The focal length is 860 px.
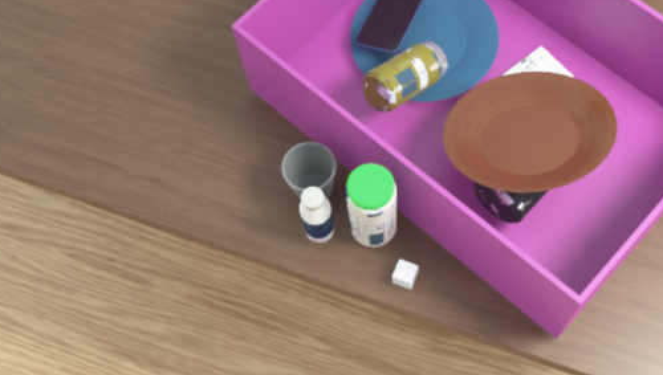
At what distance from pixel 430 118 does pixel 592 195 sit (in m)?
0.268

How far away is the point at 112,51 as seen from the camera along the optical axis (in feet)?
4.645

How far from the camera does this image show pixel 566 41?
1.360 m

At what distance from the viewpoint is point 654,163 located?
4.146ft

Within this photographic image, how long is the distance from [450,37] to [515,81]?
16.5 cm

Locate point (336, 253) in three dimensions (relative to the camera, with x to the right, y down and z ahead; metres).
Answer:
(0.007, 0.096, 1.246)

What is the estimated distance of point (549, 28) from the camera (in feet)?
4.501

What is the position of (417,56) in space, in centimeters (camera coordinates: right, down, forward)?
(12.6, -19.2, 127.5)

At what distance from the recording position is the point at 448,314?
1196 mm

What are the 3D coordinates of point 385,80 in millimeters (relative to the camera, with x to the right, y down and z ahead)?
(77, -152, 1235)

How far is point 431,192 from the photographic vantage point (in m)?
1.112

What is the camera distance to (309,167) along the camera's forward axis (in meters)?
1.285

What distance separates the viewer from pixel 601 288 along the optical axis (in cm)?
119.5

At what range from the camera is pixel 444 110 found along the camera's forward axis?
1.325 meters
